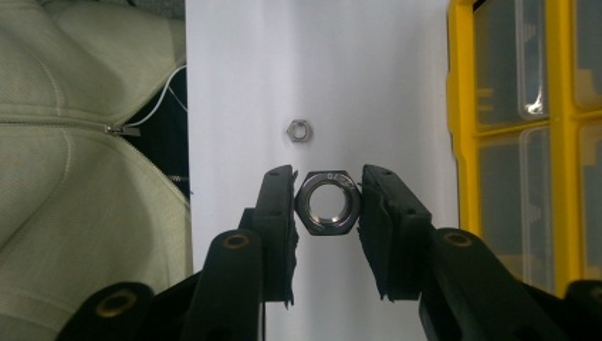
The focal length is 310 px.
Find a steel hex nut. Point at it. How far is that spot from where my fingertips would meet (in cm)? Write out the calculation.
Where the fingertips would meet: at (324, 188), depth ≈ 11.2 cm
Steel hex nut: at (320, 225), depth ≈ 9.2 cm
Ahead = object depth − fingertip depth = 9.2 − 11.2 = -2.0 cm
Right of the fingertips ≈ -0.3 cm
Down from the fingertips ≈ 1.0 cm
Total distance = √(ahead² + right² + down²) = √((-2.0)² + (-0.3)² + 1.0²) = 2.3 cm
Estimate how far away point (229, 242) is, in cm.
7.1
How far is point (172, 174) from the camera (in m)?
0.317
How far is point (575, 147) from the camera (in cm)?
18.6
